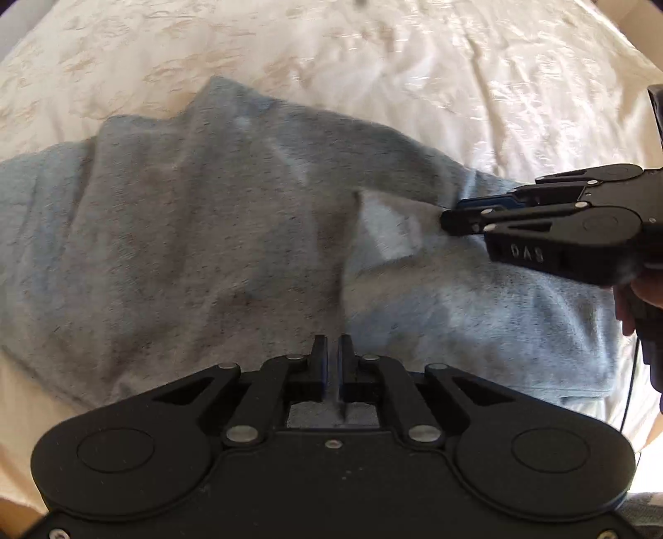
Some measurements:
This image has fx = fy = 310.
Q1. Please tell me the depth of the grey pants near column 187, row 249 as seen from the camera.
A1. approx. 22.9 cm

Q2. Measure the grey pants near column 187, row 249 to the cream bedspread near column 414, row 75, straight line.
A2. approx. 32.0 cm

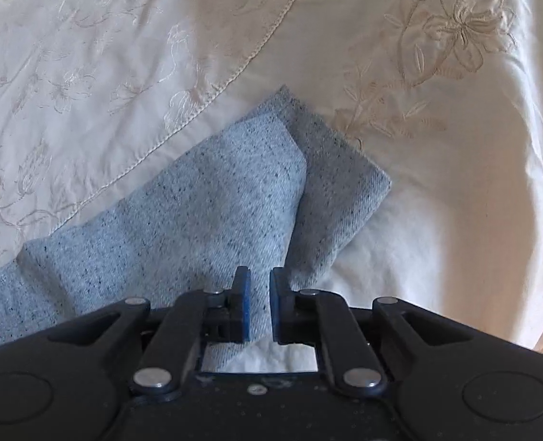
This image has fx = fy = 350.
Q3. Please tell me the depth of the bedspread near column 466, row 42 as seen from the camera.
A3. approx. 17.2 cm

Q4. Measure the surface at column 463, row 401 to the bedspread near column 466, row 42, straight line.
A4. approx. 20.4 cm

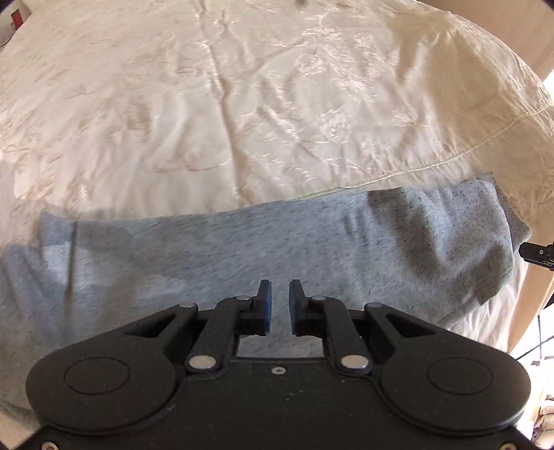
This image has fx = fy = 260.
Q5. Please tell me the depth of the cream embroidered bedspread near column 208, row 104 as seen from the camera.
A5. approx. 29.4 cm

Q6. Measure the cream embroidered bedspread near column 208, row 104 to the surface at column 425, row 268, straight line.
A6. approx. 33.2 cm

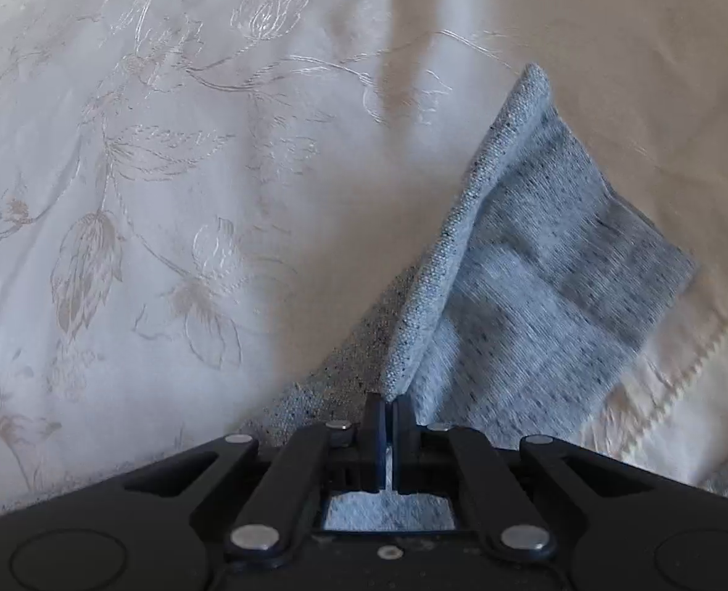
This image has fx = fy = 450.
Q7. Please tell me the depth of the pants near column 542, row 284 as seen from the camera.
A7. approx. 16.5 cm

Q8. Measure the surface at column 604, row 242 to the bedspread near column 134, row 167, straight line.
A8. approx. 23.0 cm

